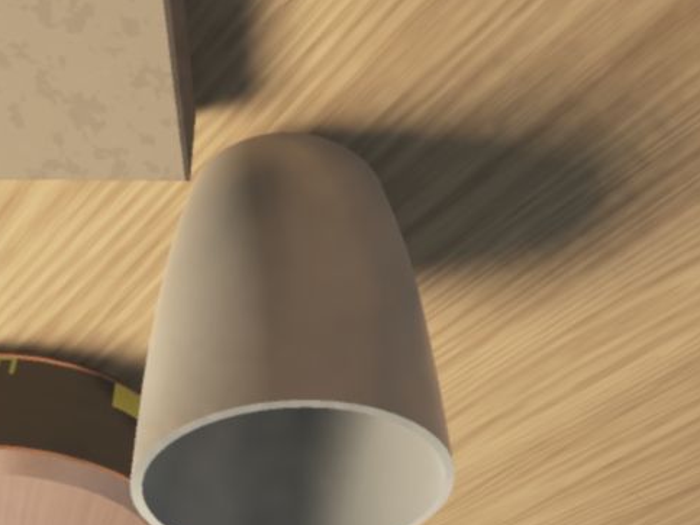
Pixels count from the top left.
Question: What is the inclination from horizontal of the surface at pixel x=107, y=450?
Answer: 90°

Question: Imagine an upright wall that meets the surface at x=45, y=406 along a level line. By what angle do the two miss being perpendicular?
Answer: 90°

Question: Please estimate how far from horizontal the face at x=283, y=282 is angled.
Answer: 88°

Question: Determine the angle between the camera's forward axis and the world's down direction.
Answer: 46°

